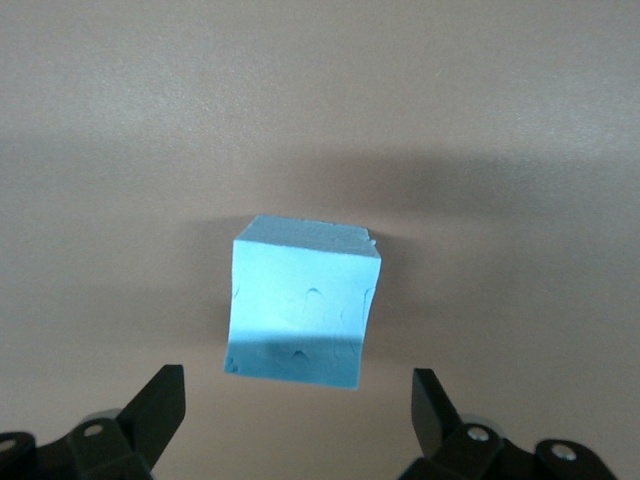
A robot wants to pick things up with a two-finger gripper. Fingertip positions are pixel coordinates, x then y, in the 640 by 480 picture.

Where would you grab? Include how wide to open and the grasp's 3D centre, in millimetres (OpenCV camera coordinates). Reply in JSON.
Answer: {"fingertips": [[221, 280], [383, 304]], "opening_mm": 80, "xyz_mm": [-10, 23, 189]}

